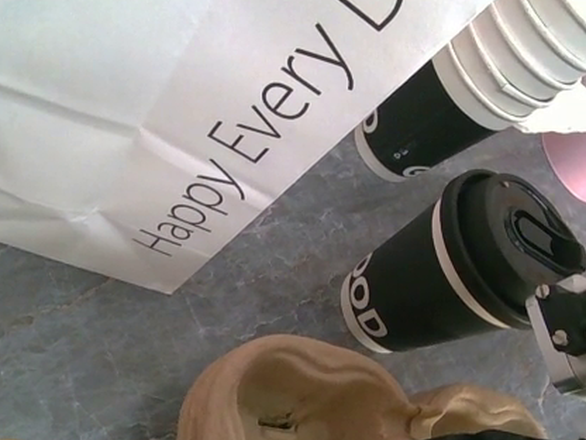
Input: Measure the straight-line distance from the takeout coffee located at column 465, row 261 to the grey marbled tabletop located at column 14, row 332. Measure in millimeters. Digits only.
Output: 209
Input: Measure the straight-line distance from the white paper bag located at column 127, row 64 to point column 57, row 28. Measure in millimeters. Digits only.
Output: 21
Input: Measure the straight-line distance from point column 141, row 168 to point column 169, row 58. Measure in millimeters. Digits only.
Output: 54
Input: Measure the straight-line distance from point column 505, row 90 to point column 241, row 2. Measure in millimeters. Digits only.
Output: 233
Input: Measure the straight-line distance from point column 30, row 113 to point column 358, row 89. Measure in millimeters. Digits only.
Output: 107
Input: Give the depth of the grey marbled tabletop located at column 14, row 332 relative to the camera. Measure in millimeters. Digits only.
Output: 241
